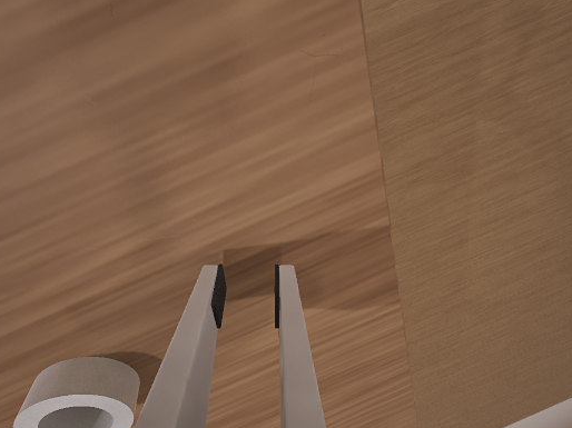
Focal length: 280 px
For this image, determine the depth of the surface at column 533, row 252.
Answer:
1.70 meters
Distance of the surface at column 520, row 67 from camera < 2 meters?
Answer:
yes
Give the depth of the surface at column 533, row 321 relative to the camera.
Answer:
2.15 meters
